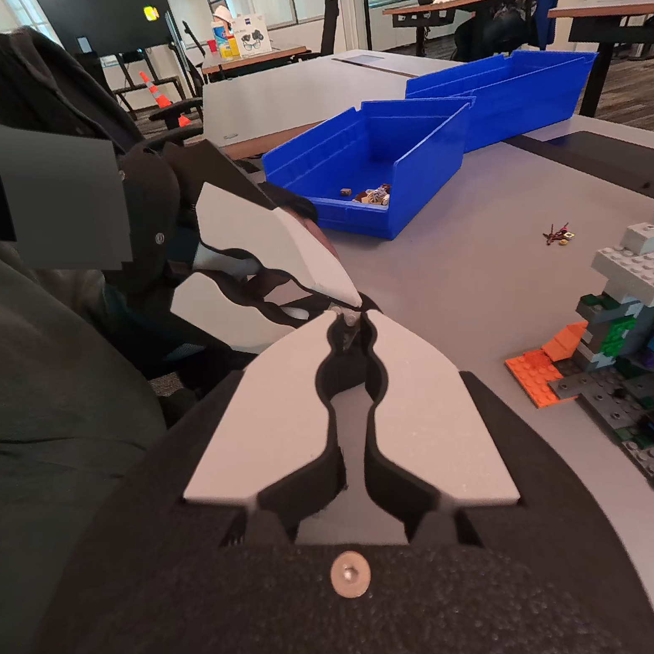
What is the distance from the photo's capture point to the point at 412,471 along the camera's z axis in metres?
0.066

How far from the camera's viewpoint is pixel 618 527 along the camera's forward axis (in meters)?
0.181

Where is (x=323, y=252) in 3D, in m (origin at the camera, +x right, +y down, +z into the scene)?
(-0.001, -0.033, 0.148)

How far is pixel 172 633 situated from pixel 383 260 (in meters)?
0.415

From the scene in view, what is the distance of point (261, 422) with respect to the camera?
80mm

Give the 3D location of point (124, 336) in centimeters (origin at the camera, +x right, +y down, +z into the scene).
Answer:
(-18.7, 0.8, 33.2)

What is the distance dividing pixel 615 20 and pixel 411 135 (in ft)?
6.283

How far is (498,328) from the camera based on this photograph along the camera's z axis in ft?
1.012

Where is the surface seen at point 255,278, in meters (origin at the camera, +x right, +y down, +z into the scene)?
(-0.042, -0.030, 0.210)

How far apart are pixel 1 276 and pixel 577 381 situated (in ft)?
1.375

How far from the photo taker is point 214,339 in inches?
6.68

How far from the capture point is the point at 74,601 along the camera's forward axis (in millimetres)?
52

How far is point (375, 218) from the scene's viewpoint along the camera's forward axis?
16.97 inches

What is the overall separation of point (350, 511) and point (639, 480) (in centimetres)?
18.4

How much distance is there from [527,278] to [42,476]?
0.419m

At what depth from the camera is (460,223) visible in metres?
0.458

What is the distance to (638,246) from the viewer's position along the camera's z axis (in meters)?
0.200

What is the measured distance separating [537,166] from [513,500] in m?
0.644
